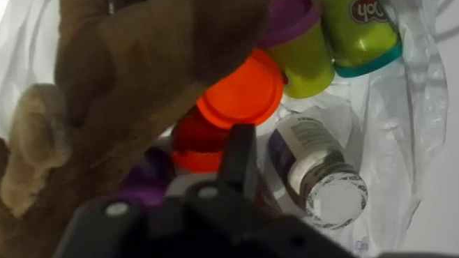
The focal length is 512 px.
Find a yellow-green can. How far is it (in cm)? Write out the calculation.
Pixel: (306, 64)
Opposite edges: (266, 51), (325, 38)
Size in pixels = √((325 − 266)² + (51 − 38)²) = 60 px
Physical size ≈ 3.8 cm
Distance from the camera = focal length × physical size / size in pixels = 512 × 3.8 / 60 = 32.4 cm
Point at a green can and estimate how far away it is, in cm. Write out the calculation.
Pixel: (358, 26)
Opposite edges: (325, 34), (389, 19)
Size in pixels = √((389 − 325)² + (34 − 19)²) = 66 px
Physical size ≈ 4.1 cm
Distance from the camera = focal length × physical size / size in pixels = 512 × 4.1 / 66 = 31.8 cm
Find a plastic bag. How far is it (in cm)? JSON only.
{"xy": [423, 95], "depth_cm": 32.1}
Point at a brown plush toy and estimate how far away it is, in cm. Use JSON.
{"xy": [149, 61], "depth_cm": 20.2}
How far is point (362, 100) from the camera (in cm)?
37.0
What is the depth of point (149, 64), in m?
0.202
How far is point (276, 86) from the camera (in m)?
0.293
